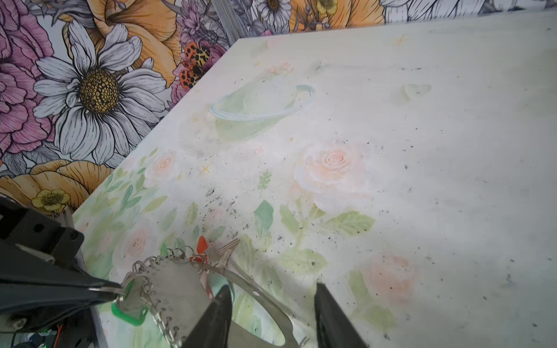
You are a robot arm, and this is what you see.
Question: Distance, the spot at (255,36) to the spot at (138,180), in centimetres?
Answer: Somewhere around 58.5 centimetres.

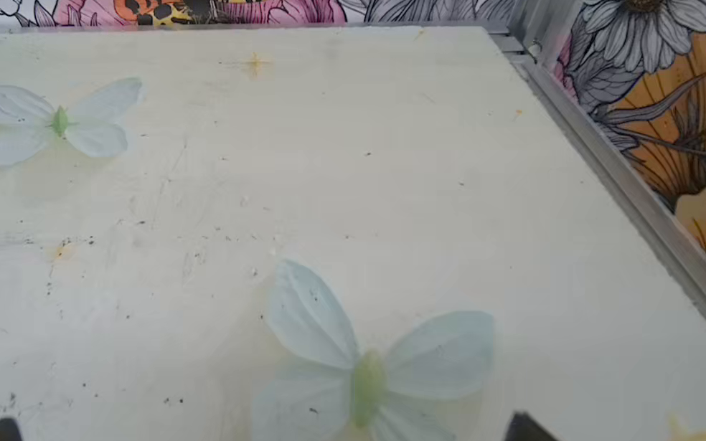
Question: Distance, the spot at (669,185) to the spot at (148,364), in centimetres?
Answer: Somewhere around 36.0 centimetres.

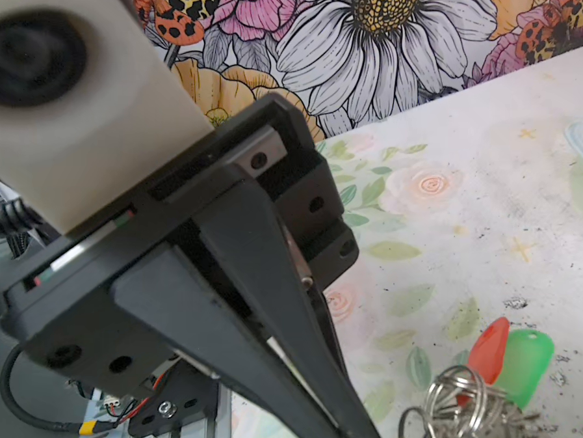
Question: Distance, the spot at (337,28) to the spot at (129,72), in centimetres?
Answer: Somewhere around 56.8 centimetres.

